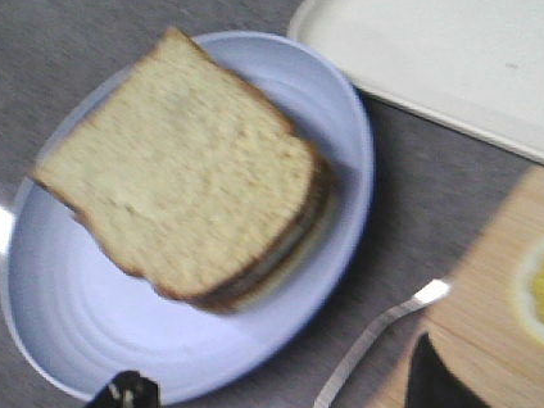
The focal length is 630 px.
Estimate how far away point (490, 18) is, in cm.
33.7
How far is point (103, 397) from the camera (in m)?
0.100
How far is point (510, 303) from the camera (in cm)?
26.3
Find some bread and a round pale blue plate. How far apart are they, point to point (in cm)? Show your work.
Bread: pixel (187, 176), depth ≈ 31.1 cm
Round pale blue plate: pixel (85, 321), depth ≈ 36.8 cm
Difference across the image ≈ 10.3 cm
Depth difference = 36.8 - 31.1 = 5.7 cm
Distance = √(difference across the image² + depth difference²) = √(10.3² + 5.7²) = 11.8 cm
